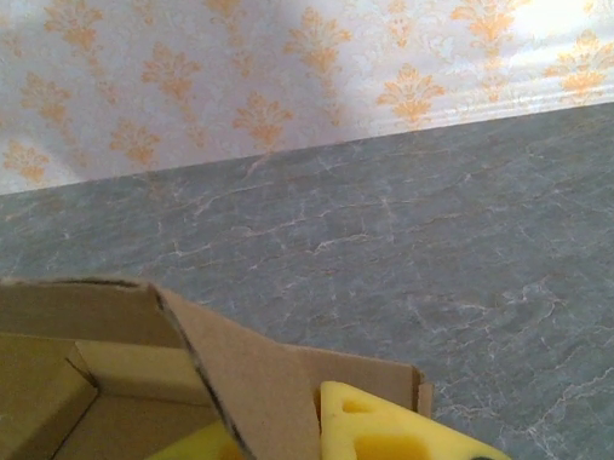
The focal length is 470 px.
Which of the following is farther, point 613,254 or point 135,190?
point 135,190

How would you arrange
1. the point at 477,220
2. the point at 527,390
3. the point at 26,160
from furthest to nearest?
the point at 26,160 > the point at 477,220 > the point at 527,390

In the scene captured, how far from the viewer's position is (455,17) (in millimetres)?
378

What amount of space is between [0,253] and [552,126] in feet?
1.70

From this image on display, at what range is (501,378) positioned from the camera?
23.0cm

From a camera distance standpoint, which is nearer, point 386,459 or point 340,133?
point 386,459

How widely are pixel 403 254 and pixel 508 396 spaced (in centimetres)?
11.7

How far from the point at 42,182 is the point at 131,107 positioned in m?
0.17

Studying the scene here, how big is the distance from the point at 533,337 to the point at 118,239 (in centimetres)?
34.2

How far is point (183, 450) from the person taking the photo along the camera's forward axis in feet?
0.22

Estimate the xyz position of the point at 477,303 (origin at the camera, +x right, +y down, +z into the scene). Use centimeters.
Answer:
(9.8, 4.2, 26.8)

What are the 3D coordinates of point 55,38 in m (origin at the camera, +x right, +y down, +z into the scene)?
(-0.234, -0.178, 0.441)

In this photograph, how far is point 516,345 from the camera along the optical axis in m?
0.24

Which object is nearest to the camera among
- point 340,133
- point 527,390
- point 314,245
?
point 527,390

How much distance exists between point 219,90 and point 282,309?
0.24 metres

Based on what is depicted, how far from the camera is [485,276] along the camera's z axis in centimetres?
28.2

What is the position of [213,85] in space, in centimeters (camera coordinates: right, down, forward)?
(-8.8, -13.6, 44.7)

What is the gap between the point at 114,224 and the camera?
1.462ft

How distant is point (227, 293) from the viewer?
330 mm

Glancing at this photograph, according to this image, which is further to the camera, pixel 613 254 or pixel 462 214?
pixel 462 214

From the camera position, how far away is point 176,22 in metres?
0.42

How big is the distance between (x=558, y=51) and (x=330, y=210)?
9.07 inches

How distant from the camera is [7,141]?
523 millimetres
